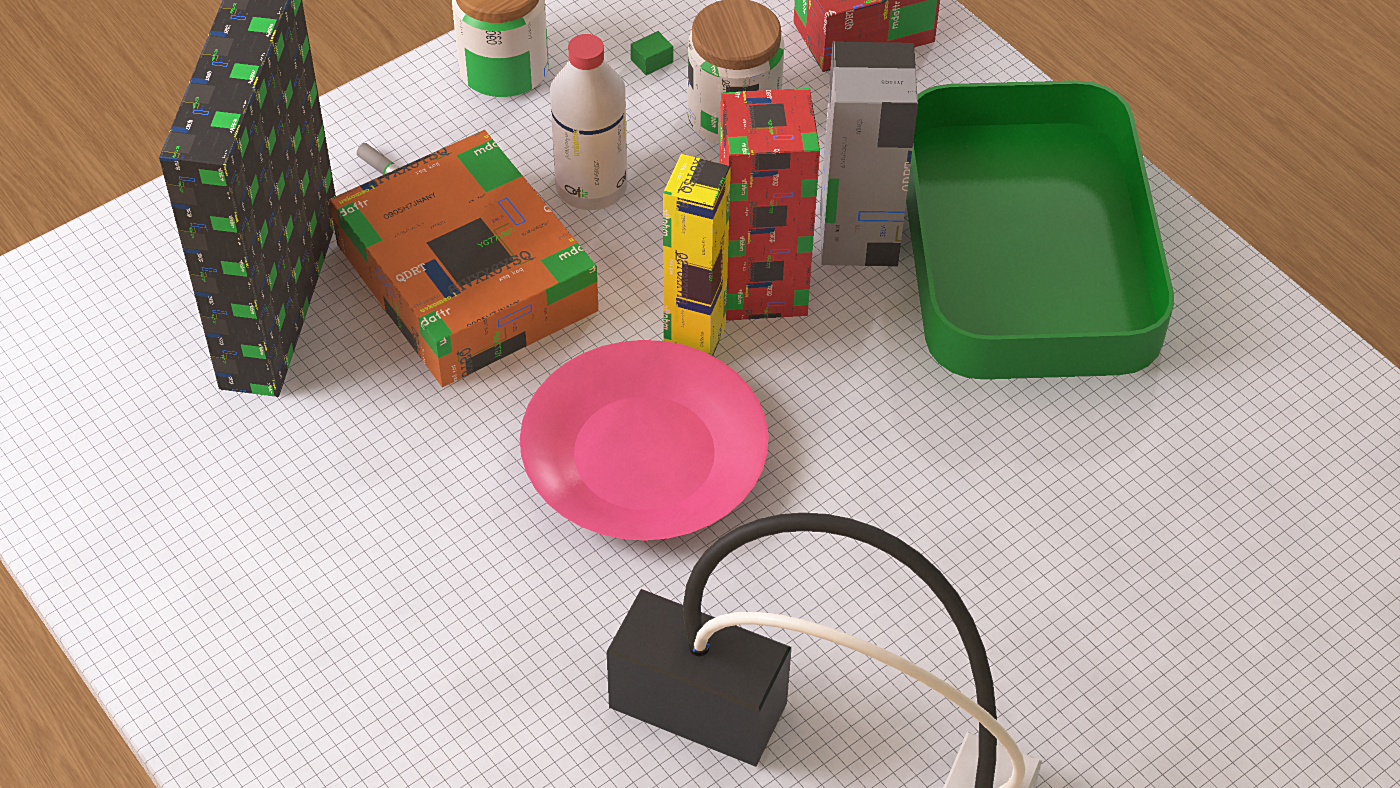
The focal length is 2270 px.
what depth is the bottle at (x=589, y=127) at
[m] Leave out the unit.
1.94
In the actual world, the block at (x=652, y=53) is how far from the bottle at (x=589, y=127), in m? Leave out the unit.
0.20
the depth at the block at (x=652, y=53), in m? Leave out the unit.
2.11
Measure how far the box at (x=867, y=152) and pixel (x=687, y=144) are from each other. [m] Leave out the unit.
0.25
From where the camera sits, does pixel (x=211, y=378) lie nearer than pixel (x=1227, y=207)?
Yes.
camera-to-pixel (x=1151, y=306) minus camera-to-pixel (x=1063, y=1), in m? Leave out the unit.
-1.36
